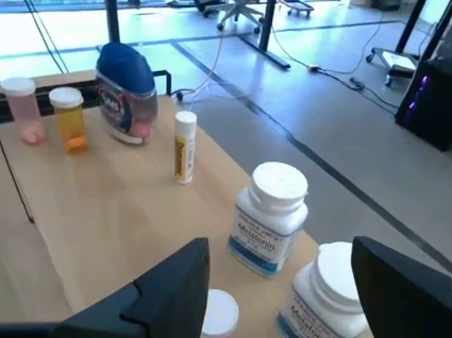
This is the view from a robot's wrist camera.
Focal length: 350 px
A hand sweeping in sideways from the left side of the frame would come level with which one first, the pink vial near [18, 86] or the blue-lidded jar?
the pink vial
In a Ken Burns effect going from the pink vial to the blue-lidded jar, does the view drift left or right?
right
If the camera's view of one object were obstructed by the other after lining them up, which would be getting obstructed, the blue-lidded jar or the white cap near [221, 315]?
the blue-lidded jar
